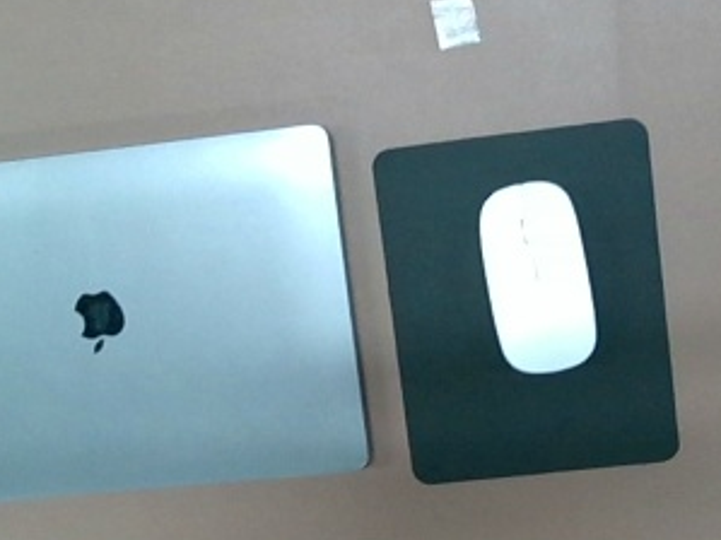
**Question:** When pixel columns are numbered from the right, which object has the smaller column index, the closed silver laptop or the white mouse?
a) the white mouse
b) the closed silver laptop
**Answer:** a

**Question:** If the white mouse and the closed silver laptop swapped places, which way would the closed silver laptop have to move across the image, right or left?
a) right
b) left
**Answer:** a

